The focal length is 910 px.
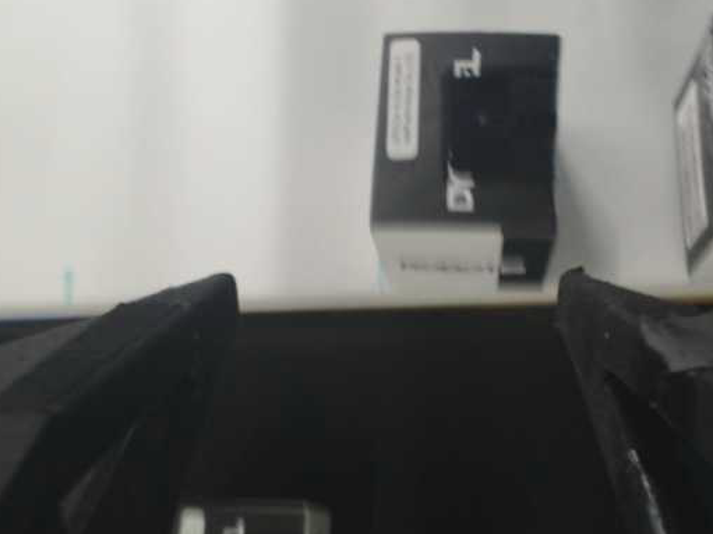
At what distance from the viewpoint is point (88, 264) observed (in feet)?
0.985

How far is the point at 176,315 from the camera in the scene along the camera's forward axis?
12.5 centimetres

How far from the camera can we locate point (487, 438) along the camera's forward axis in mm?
369

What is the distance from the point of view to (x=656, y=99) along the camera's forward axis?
11.44 inches

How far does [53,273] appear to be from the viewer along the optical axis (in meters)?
0.301

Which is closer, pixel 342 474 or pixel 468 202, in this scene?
pixel 468 202

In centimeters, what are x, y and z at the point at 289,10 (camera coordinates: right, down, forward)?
(-2.3, -8.9, 31.7)

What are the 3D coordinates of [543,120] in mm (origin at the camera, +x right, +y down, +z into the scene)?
(49, -38, 235)

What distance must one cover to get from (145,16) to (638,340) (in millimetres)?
249

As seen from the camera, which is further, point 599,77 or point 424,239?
point 599,77

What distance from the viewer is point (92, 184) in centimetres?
30.8

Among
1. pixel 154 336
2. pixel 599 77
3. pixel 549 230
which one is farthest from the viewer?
pixel 599 77

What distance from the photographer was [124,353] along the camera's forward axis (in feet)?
0.355

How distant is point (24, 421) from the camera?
0.285 ft

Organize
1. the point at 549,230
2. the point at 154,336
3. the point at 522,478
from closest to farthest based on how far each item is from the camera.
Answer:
the point at 154,336 < the point at 549,230 < the point at 522,478

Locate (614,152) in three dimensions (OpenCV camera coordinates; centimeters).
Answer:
(8.2, -3.7, 28.7)

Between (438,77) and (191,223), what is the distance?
10.2 cm

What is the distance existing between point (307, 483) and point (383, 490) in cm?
3.1

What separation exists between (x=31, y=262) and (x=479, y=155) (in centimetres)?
15.8

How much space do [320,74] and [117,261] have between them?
0.092 meters

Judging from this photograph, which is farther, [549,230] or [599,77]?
[599,77]

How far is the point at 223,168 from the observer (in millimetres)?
303

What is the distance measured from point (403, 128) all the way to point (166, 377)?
0.135 metres
